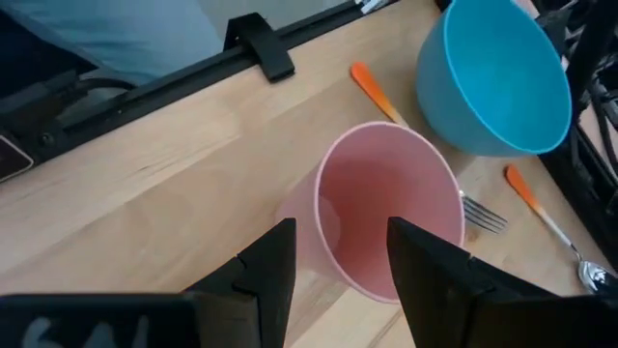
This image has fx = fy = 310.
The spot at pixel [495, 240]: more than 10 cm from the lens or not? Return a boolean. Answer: true
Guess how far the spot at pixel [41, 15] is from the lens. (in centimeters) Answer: 40.9 cm
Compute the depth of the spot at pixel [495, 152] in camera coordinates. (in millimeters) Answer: 249 mm
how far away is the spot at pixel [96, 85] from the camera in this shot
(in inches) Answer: 7.2 in
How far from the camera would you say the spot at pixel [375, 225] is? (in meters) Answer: 0.202 m
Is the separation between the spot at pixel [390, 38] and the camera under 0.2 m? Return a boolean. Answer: false
